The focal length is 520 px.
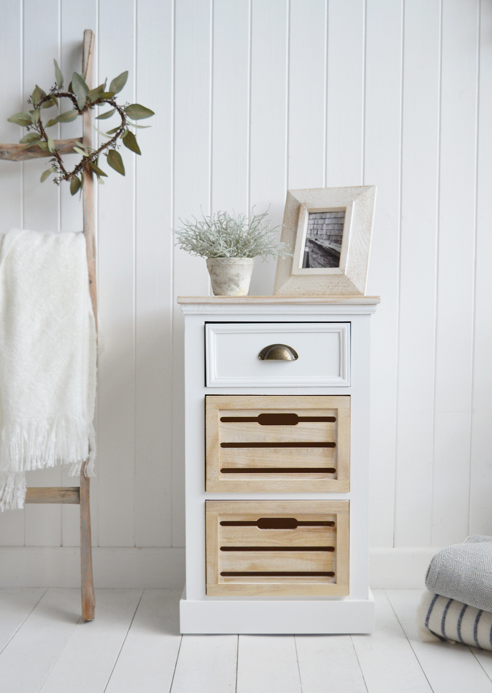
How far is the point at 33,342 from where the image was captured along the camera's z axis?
1305 millimetres

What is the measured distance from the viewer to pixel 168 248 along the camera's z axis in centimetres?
155

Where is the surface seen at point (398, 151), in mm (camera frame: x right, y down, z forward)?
(448, -573, 1536)

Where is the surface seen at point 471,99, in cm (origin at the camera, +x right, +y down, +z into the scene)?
(66, -72, 153)

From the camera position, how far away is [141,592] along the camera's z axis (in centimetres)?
153

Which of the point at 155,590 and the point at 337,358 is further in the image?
the point at 155,590

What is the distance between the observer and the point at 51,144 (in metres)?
1.37

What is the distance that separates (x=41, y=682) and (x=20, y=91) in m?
1.54

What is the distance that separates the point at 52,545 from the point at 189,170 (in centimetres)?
120

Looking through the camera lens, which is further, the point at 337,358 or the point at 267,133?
the point at 267,133

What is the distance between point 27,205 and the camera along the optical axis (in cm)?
156

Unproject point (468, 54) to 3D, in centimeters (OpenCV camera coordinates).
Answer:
(65, -85, 152)

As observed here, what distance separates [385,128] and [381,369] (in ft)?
2.33

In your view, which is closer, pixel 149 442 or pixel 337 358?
pixel 337 358

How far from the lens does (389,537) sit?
158 centimetres

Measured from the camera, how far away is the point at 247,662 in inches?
45.7

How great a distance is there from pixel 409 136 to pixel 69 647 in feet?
5.34

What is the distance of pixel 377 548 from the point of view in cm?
158

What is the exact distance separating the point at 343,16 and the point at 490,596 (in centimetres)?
157

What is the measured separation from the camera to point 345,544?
125 centimetres

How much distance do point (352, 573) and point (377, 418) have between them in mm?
478
